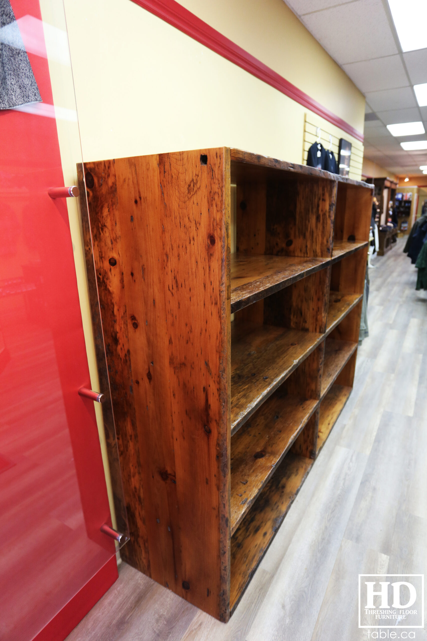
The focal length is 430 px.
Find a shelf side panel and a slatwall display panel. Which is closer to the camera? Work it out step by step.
Shelf side panel: pixel (171, 360), depth ≈ 165.8 cm
Slatwall display panel: pixel (335, 143), depth ≈ 402.3 cm
Comparison: 165.8 < 402.3
Closer: shelf side panel
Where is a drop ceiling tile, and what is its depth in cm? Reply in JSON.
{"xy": [378, 73], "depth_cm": 411.3}
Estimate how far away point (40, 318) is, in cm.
158.4
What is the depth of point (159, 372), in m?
1.705
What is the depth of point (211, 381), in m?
1.570
